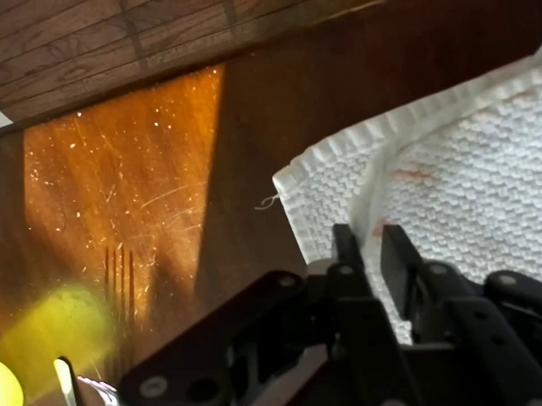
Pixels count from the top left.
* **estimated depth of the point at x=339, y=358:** 9.1cm
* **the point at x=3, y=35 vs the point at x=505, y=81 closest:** The point at x=505, y=81
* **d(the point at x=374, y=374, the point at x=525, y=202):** 12.5cm
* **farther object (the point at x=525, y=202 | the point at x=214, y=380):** The point at x=525, y=202
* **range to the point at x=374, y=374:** 7.5cm
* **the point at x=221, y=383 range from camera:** 8.5cm
